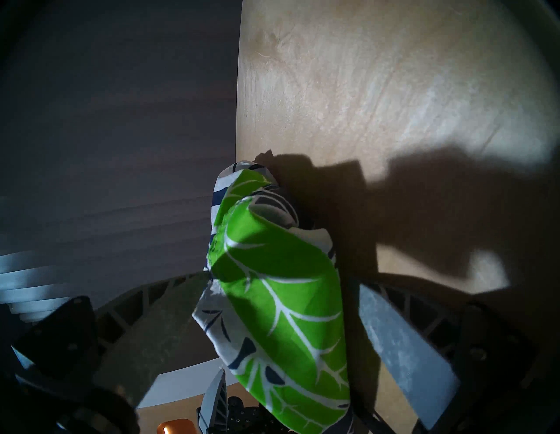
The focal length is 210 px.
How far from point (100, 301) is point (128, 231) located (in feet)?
2.94

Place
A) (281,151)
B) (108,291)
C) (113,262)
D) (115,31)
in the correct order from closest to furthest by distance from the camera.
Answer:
(281,151), (115,31), (113,262), (108,291)

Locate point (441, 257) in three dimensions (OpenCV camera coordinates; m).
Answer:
(0.059, 0.015, 0.069)

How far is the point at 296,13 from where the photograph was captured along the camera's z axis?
113 millimetres

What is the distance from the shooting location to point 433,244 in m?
0.07

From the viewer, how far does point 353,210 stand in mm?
109

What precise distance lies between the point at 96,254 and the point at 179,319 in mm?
1405

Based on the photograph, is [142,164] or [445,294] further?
[142,164]

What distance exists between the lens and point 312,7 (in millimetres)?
98

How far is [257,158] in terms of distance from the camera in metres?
0.24

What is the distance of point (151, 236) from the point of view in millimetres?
1136

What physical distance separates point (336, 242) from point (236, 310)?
70 mm

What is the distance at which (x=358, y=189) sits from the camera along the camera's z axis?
10.3 centimetres

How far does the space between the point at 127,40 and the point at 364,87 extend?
2.498 feet

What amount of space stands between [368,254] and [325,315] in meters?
0.04

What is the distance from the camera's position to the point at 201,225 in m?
1.22

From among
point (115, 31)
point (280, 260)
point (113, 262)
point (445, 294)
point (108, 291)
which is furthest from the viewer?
point (108, 291)

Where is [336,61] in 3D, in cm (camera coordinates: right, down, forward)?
(3.0, -7.6, 9.6)

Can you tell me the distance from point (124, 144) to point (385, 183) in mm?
937

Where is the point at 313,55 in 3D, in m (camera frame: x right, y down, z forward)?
(0.021, -0.091, 0.111)

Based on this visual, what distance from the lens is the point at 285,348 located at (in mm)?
103

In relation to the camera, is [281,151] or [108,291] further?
[108,291]

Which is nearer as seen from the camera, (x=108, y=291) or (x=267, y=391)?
(x=267, y=391)
